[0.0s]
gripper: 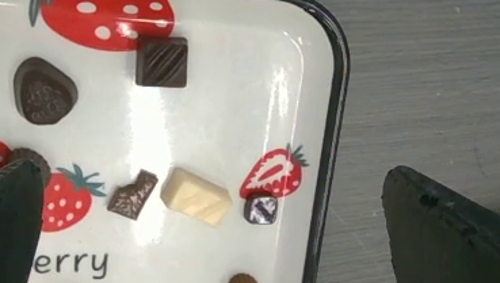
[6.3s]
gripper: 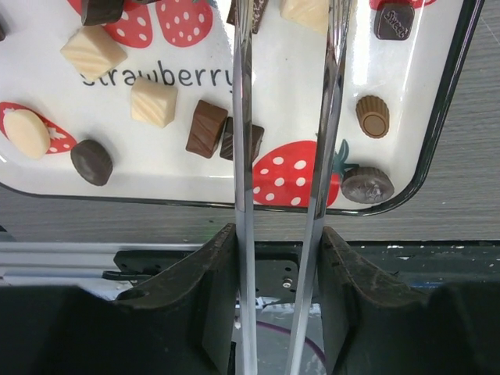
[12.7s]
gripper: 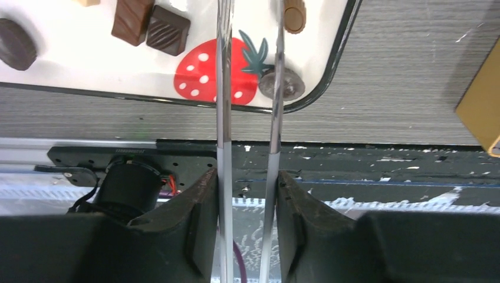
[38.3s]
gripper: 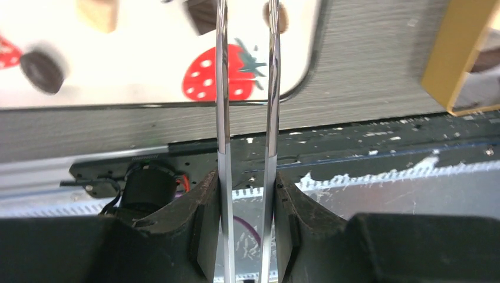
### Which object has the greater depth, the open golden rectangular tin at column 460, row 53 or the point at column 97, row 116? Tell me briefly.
Farther: the point at column 97, row 116

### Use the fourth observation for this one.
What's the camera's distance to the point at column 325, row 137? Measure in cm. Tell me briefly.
I'd say 33.1 centimetres.

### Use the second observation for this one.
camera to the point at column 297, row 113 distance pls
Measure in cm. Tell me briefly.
That's 22.2 centimetres.

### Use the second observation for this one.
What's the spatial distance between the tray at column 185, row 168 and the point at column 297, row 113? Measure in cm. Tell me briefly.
10.3 centimetres or so.

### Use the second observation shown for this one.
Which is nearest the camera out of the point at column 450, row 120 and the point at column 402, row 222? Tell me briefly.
the point at column 450, row 120

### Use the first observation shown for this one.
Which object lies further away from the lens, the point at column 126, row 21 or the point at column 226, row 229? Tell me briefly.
Probably the point at column 226, row 229.

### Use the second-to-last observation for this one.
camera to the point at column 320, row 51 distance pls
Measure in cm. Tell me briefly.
It's roughly 19.2 centimetres from the lens.

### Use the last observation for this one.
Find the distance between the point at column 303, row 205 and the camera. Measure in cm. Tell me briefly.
Somewhere near 9.1 centimetres.

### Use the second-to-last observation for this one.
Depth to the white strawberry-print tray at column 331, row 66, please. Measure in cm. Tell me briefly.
Depth: 19.2 centimetres.

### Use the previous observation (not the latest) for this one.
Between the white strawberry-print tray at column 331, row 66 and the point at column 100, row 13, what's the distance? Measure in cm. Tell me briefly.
approx 17.5 centimetres

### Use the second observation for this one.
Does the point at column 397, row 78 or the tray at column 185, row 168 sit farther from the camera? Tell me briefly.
The tray at column 185, row 168 is farther.

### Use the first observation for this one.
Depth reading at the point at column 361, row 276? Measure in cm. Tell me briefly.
39.8 centimetres.

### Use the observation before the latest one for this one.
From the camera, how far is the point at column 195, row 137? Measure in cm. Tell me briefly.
Around 27.8 centimetres.

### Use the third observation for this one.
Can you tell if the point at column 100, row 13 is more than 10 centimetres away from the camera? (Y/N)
Y

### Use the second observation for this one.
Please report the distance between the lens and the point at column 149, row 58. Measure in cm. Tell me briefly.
Depth: 21.8 centimetres.

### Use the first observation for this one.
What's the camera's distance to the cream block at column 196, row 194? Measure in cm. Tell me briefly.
32.6 centimetres or so.

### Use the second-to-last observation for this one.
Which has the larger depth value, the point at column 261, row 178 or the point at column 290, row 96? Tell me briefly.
It's the point at column 261, row 178.

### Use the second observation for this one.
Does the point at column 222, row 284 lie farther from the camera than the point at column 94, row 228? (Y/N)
N

